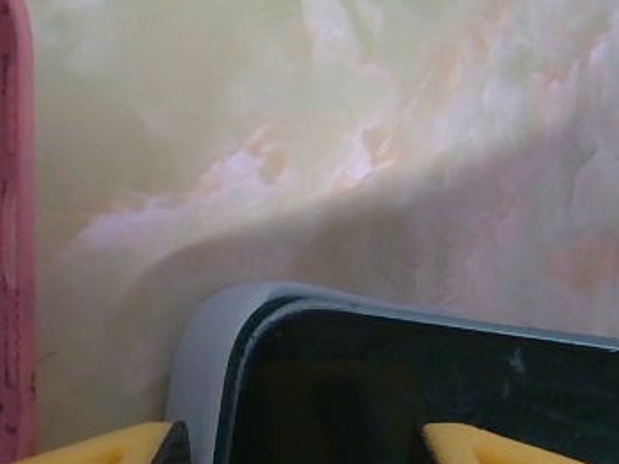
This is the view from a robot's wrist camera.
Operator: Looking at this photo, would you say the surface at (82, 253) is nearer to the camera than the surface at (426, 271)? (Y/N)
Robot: Y.
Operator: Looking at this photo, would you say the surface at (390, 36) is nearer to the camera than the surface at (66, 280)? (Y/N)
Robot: N.
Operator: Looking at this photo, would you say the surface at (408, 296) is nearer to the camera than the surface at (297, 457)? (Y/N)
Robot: N.
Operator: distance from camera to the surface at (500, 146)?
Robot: 17.8 cm.
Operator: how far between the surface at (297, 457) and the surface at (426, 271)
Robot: 6.3 cm.
